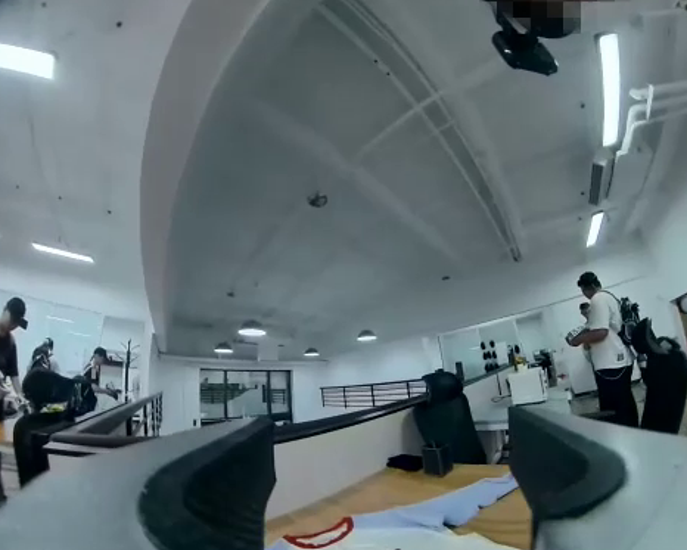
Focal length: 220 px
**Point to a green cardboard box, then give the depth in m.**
no green cardboard box in this image

**At which pixel can you see the light wooden table, and how far away, in m?**
370,496, 0.53m

**Give a pixel on a black office chair, and its distance along the optical axis in m.**
445,409, 1.00m

**What's the depth to pixel 473,157? Give it in m.**
2.10

**What's the camera depth reading for pixel 544,221? Give it in m.**
3.02

